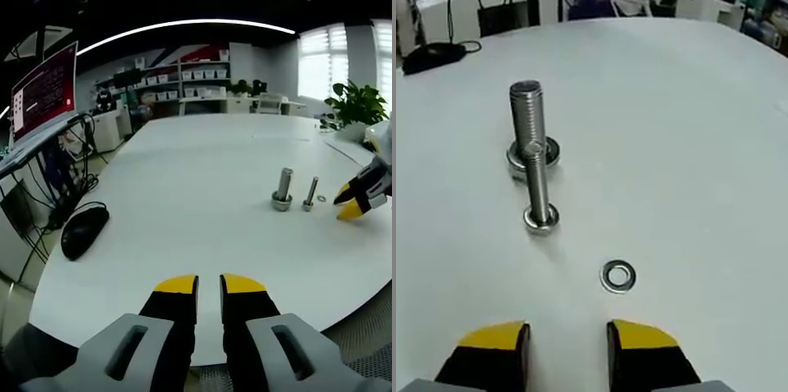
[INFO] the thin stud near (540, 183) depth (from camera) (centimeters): 12.3
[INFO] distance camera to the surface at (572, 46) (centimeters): 37.8
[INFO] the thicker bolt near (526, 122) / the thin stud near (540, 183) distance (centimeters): 4.5
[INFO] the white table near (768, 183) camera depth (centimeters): 19.8
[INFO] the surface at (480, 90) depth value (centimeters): 26.9
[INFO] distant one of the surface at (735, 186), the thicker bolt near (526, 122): surface at (735, 186)
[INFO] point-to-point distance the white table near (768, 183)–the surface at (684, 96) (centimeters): 14.1
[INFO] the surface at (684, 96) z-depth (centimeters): 28.1
